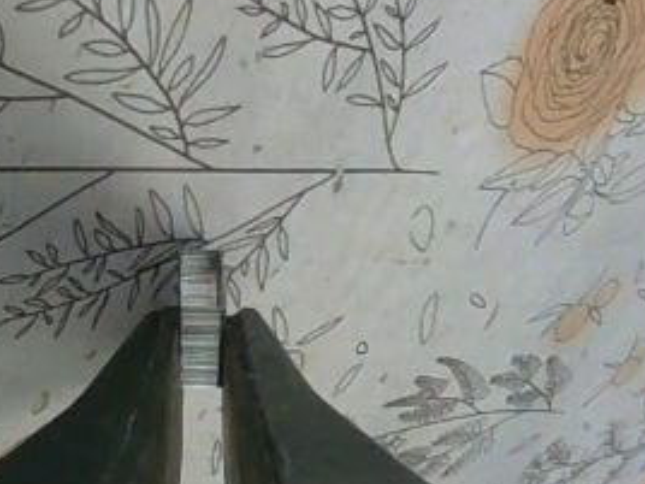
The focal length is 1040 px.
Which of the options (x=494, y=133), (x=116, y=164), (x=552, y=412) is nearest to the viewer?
(x=116, y=164)

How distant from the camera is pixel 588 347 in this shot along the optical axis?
25.5cm

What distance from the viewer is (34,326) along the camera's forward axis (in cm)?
13.3

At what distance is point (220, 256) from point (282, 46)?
0.03m

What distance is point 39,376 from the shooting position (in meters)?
0.14

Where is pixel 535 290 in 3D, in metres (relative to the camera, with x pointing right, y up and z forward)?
(0.043, -0.010, 0.221)

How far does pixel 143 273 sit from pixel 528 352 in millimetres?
118

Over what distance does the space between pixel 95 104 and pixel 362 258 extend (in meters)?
0.07

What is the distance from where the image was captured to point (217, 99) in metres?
0.13

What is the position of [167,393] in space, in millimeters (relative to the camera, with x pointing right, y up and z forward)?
(-19, -18, 124)

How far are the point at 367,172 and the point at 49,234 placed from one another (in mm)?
54

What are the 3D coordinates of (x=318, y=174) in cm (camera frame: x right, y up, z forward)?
(-0.1, 1.0, 15.3)

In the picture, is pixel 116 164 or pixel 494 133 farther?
pixel 494 133

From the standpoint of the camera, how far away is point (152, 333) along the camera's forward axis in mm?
131

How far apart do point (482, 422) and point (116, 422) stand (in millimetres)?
153

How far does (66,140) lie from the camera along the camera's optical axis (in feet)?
0.39

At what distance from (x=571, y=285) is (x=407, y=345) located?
49mm

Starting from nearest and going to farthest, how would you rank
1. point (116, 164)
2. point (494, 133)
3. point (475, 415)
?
point (116, 164) < point (494, 133) < point (475, 415)

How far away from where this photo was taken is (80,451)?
9.1 centimetres

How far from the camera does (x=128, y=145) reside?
12.6cm

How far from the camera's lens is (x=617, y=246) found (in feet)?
0.77

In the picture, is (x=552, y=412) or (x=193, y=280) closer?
(x=193, y=280)
